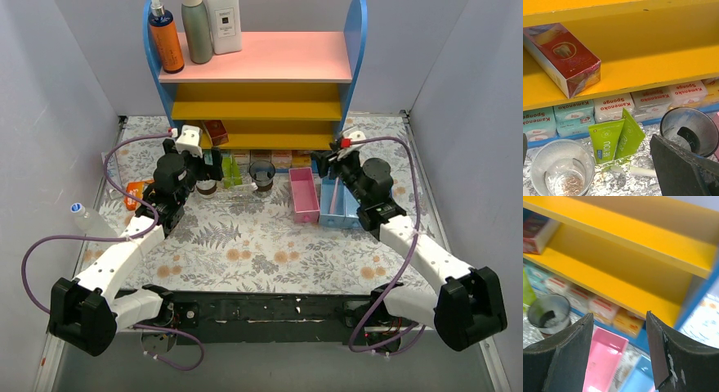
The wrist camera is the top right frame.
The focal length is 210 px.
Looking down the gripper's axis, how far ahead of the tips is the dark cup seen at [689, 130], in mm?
120
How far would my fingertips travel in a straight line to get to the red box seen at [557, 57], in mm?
164
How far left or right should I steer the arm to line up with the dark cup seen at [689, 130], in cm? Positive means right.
16.3
